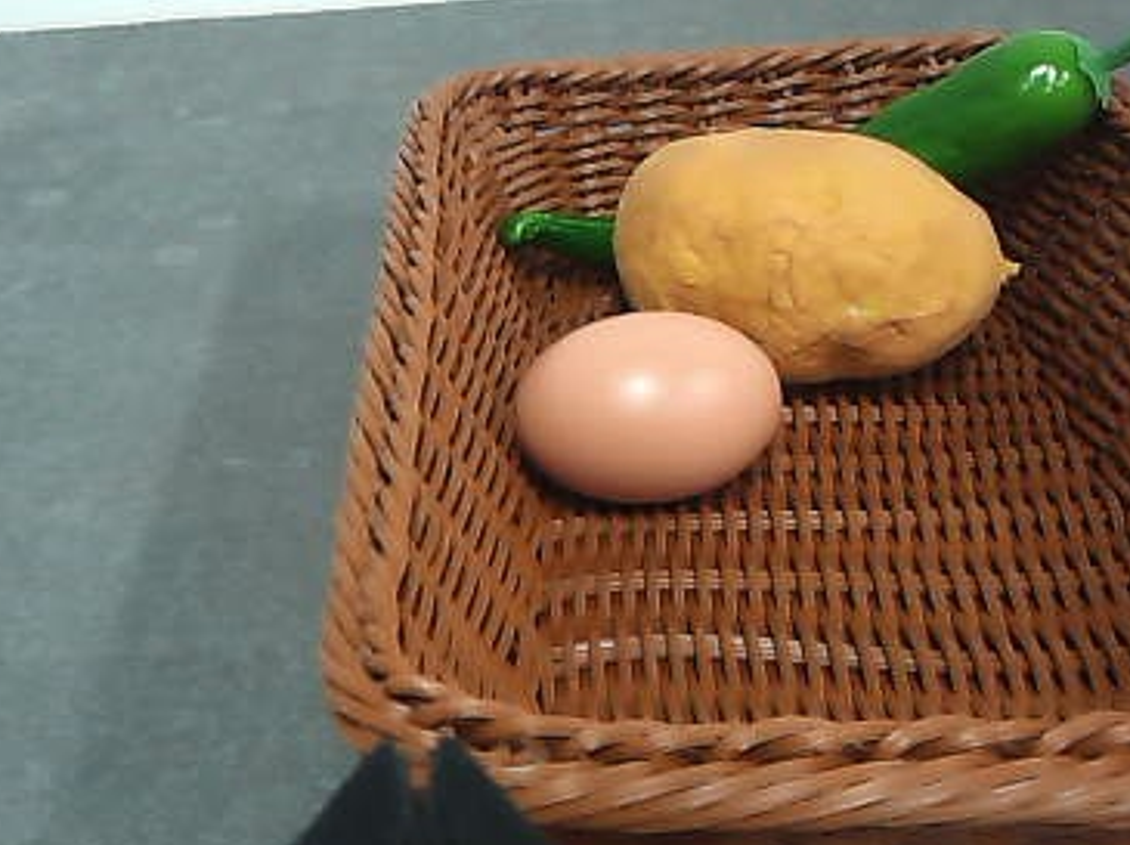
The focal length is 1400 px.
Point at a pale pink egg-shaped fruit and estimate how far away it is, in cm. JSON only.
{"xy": [651, 400], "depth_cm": 30.5}
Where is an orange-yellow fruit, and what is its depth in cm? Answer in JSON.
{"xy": [815, 255], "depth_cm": 32.5}
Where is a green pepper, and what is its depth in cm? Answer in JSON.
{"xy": [1001, 100], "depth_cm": 36.8}
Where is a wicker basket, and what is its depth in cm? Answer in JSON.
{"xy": [459, 632], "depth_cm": 25.5}
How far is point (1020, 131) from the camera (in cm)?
36.8
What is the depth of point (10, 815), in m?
0.278
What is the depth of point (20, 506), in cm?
36.6
